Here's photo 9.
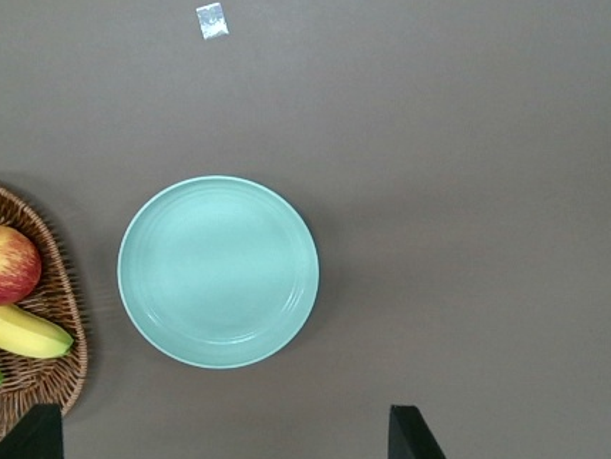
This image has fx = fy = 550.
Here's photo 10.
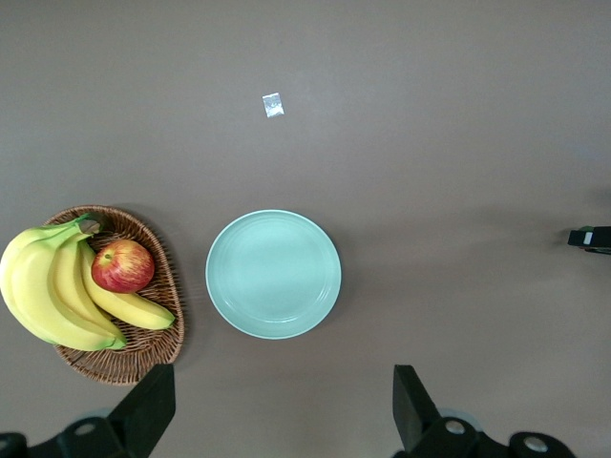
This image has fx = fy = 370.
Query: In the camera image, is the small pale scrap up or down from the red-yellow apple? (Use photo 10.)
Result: up
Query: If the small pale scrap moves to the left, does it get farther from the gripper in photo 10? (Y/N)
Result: Y
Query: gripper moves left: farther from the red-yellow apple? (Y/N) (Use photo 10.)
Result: N
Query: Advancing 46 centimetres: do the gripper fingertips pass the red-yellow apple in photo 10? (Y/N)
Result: Y
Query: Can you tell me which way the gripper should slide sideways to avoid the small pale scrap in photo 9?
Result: right
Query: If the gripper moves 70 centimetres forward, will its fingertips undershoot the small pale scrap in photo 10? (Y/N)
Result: N
